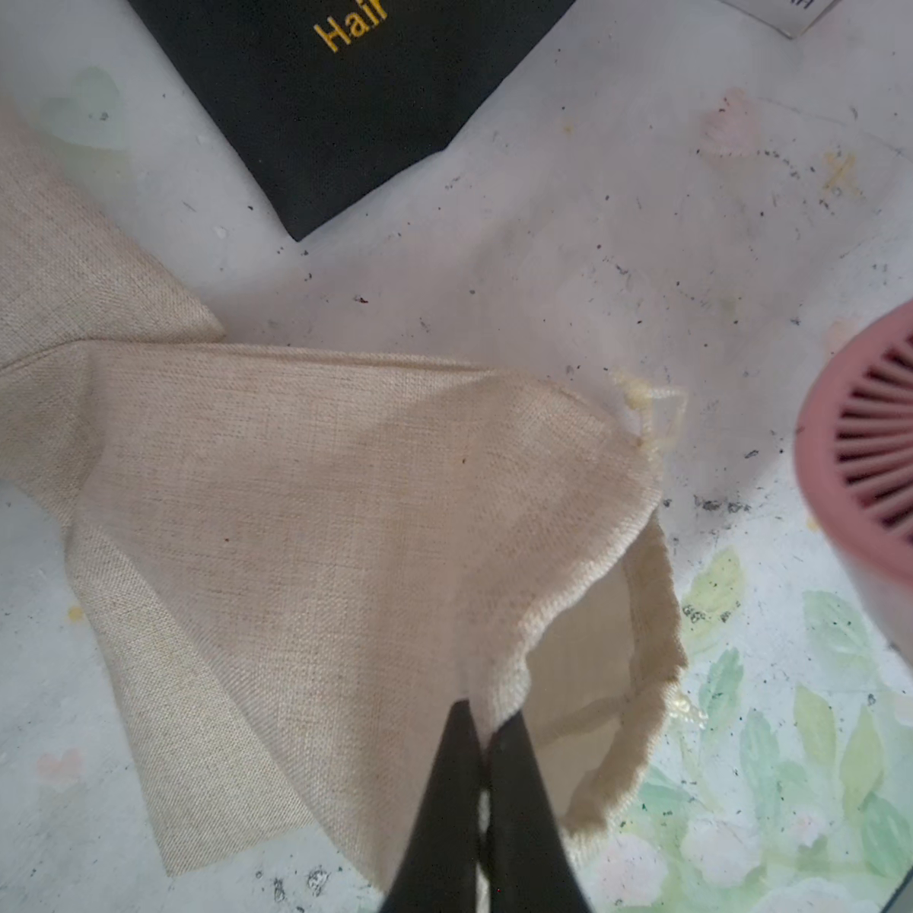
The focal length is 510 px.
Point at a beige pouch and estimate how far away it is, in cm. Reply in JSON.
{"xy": [254, 575], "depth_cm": 15.0}
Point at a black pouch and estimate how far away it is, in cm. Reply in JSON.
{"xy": [335, 87], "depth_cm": 22.6}
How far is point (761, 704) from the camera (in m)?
0.264
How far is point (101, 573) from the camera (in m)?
0.184
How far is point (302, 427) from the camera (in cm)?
16.4
